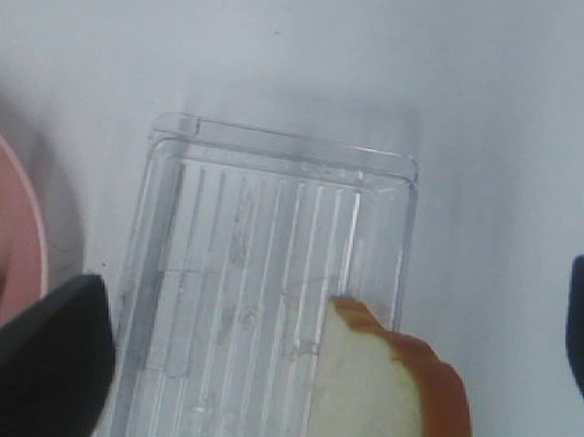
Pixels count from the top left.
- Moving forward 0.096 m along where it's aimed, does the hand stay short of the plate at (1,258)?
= yep
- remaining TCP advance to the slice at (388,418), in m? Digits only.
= 0.10
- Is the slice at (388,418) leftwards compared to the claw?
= nope
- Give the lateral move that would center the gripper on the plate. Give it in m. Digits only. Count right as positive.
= -0.16
